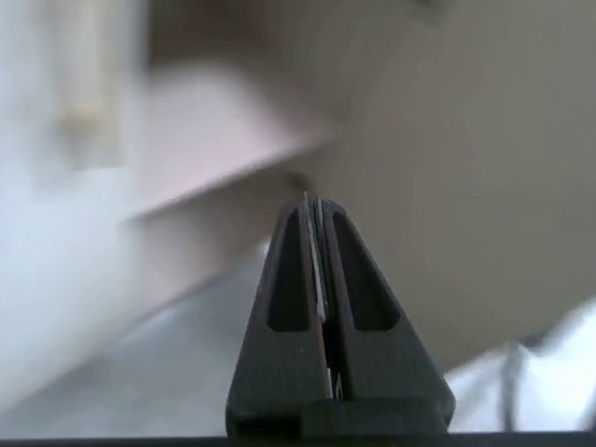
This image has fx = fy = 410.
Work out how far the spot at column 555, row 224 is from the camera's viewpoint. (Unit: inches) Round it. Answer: around 21 in
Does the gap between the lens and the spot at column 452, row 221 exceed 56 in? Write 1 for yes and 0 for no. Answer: 0
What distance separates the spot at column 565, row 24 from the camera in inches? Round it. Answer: around 17 in
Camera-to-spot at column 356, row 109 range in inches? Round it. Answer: around 26 in
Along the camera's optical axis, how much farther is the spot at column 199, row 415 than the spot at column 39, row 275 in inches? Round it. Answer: around 13 in
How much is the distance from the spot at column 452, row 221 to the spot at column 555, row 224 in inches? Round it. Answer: around 5 in
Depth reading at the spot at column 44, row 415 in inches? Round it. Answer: around 26 in
